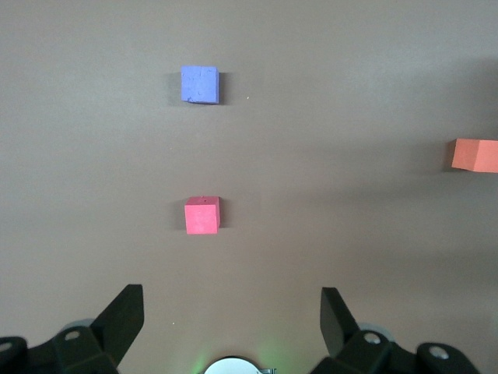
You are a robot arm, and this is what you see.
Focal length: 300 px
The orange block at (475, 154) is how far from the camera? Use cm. About 56.0 cm.
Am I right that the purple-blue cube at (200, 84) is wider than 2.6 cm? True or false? True.
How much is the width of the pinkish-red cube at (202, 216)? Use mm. About 67 mm.
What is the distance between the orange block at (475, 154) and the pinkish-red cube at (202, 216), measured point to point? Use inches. About 20.8 in.
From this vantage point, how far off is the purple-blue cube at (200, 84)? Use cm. About 52.5 cm.
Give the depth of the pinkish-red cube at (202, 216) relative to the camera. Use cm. About 58.1 cm.
